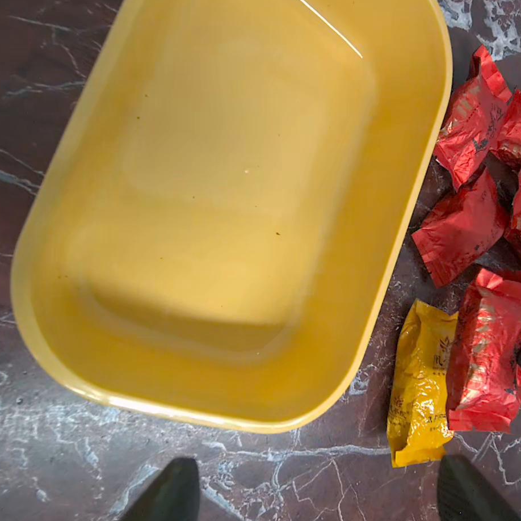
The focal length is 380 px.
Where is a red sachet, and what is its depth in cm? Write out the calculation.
Pixel: (463, 225)
Edges: (439, 202), (483, 253)
Apparent size = sqrt((483 - 439)^2 + (253 - 202)^2) = 67 px
True size: about 5.3 cm
Depth = focal length * true size / apparent size = 380 * 5.3 / 67 = 30.1 cm
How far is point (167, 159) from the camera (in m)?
0.213
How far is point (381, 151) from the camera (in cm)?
25.7
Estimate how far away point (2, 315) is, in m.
0.185
